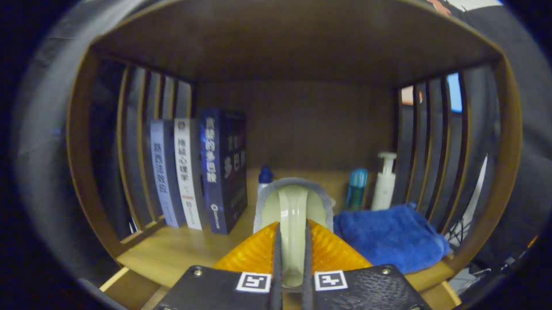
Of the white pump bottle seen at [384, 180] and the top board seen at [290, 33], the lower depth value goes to the top board.
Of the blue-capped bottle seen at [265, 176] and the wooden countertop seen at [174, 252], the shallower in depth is the wooden countertop.
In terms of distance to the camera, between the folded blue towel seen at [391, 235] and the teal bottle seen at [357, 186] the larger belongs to the teal bottle.
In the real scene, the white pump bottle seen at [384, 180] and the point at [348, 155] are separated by 4.5 inches, point to point.
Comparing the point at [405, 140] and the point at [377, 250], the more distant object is the point at [405, 140].
